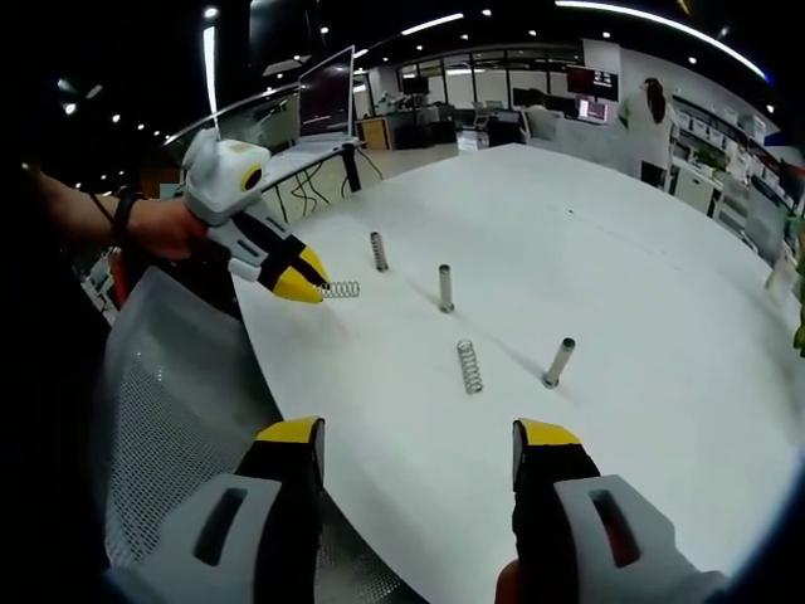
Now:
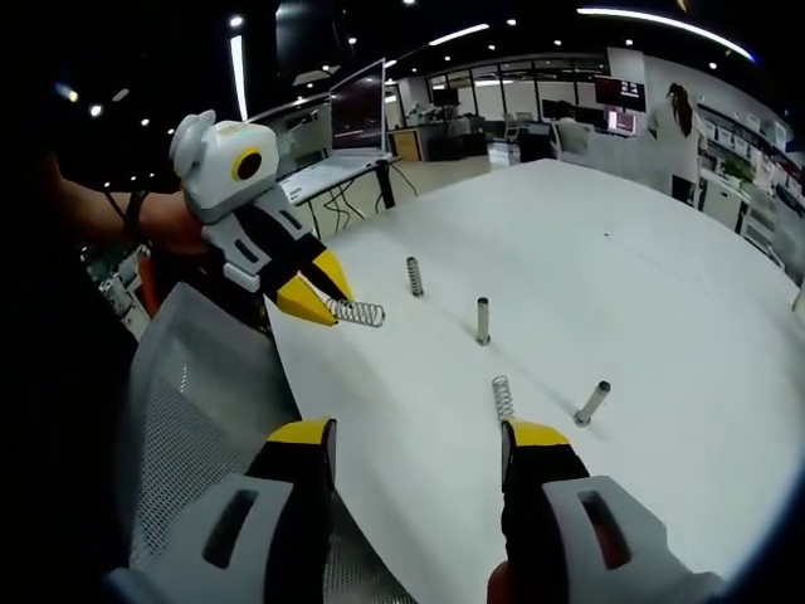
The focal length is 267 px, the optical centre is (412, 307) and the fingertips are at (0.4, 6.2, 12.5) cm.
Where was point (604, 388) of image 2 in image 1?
[569, 344]
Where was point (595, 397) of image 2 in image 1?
[560, 355]
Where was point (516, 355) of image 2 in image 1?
[479, 320]
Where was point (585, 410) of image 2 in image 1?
[552, 371]
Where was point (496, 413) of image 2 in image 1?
[462, 376]
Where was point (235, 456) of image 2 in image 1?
[208, 436]
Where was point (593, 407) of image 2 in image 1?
[559, 367]
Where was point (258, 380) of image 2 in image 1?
[228, 360]
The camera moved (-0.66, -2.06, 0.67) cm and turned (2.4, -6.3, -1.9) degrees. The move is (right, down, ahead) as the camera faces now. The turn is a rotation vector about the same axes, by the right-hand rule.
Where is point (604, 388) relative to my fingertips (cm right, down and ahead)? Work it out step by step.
Match in image 1: (569, 344)
Lens distortion: too large to triangulate
Estimated depth ≈ 15.8 cm
Right of the camera ≈ 14.6 cm
Down from the camera ≈ 6.1 cm
Offset = (right, down, depth) - fingertips = (14.6, 6.1, 15.8) - (0.4, 6.2, 12.5) = (14.2, -0.1, 3.3) cm
Between the fingers? no
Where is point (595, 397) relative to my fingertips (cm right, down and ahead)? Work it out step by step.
Match in image 1: (560, 355)
Lens distortion: too large to triangulate
Estimated depth ≈ 16.6 cm
Right of the camera ≈ 14.4 cm
Down from the camera ≈ 7.1 cm
Offset = (right, down, depth) - fingertips = (14.4, 7.1, 16.6) - (0.4, 6.2, 12.5) = (14.0, 0.9, 4.1) cm
Between the fingers? no
